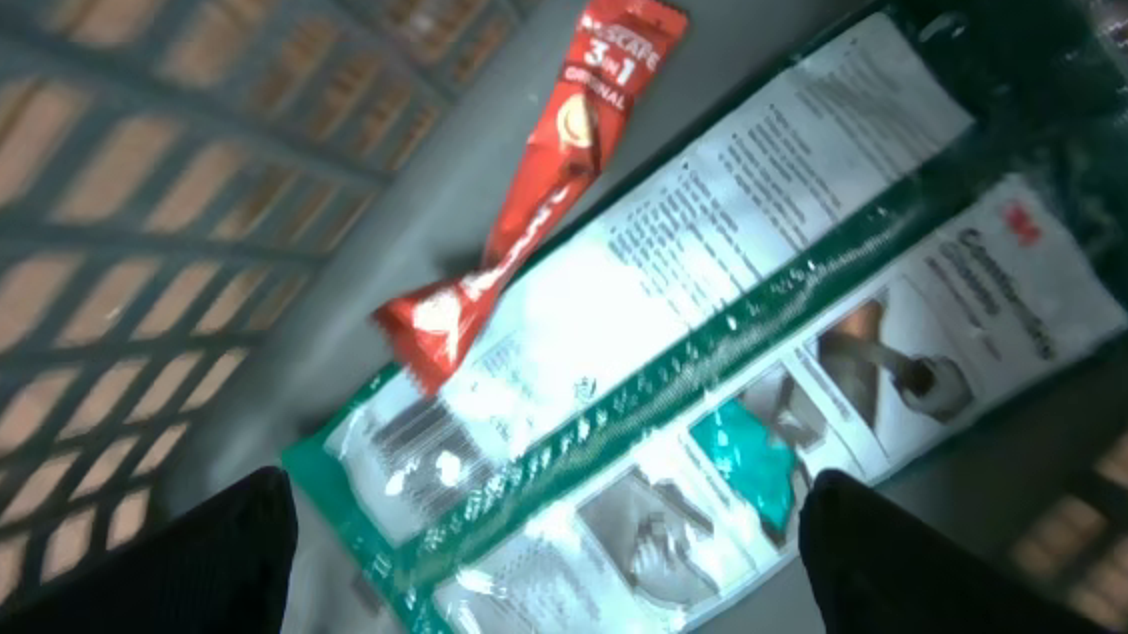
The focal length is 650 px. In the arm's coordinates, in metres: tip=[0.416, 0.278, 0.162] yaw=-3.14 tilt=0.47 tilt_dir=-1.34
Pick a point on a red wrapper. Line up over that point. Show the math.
Red wrapper: at (629, 33)
Going straight down, the gripper lands at: (581, 375)
Offset right in the image: about 0.015 m
Offset up in the image: about 0.116 m
Image right, in the arm's axes = (cos(yaw), sin(yaw)) = (cos(-3.14), sin(-3.14)) = (-1.000, -0.002)
Image up, in the arm's axes = (-sin(yaw), cos(yaw)) = (0.002, -1.000)
Move = offset right * image right + offset up * image up = 0.015 * (-1.000, -0.002) + 0.116 * (0.002, -1.000) = (-0.015, -0.116) m
Goal = tip + move = (0.416, 0.278) + (-0.015, -0.116) = (0.401, 0.162) m
Length of the move = sqrt((-0.015)^2 + (-0.116)^2) = 0.117 m
Lined up already (within 0.02 m)? 0.117 >= 0.02, so no
